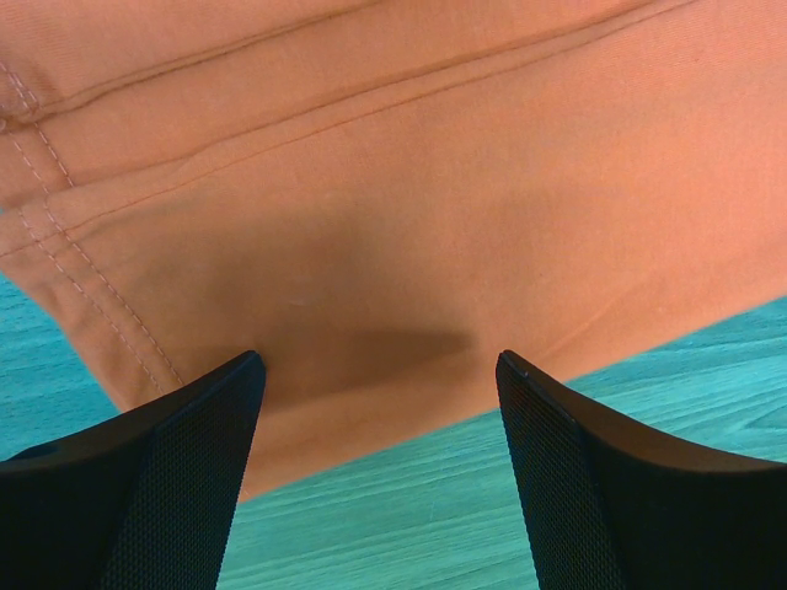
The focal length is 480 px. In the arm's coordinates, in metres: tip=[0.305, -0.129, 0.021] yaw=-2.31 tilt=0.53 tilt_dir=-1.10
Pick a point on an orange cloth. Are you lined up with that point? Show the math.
Orange cloth: pixel (378, 196)
Going straight down, the gripper lands at: (373, 341)
Gap right in the picture ~ 0.002 m
Gap up in the picture ~ 0.047 m
Picture right, in the arm's axes = (cos(yaw), sin(yaw)) = (cos(-2.31), sin(-2.31)) = (-0.674, -0.739)
Picture up, in the arm's axes = (-sin(yaw), cos(yaw)) = (0.739, -0.674)
Move = gap right * picture right + gap up * picture up = 0.002 * (-0.674, -0.739) + 0.047 * (0.739, -0.674) = (0.033, -0.033) m
Goal = tip + move = (0.305, -0.129) + (0.033, -0.033) = (0.338, -0.162) m
Length of the move = sqrt(0.033**2 + (-0.033)**2) = 0.047 m
Lined up (within 0.02 m)? 0.047 >= 0.02, so no
